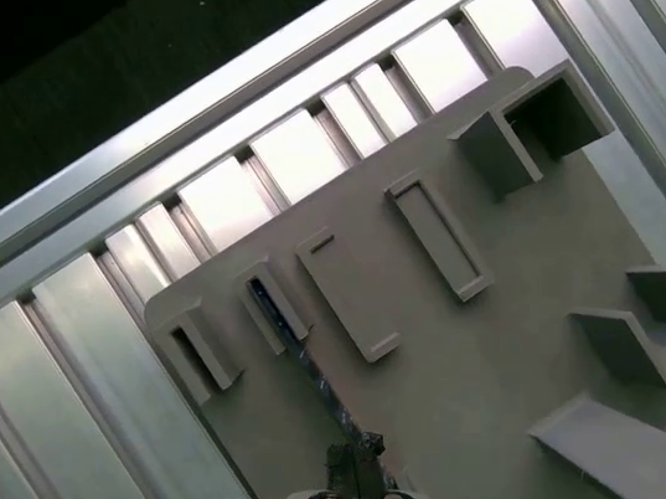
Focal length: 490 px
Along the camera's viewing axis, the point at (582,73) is 0.24 m out.
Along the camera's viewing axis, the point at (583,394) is 0.22 m out.
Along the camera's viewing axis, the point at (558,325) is 0.22 m out.
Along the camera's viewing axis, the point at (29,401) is 0.21 m out.
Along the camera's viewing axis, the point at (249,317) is 0.22 m out.
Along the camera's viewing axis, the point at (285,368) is 0.22 m out.
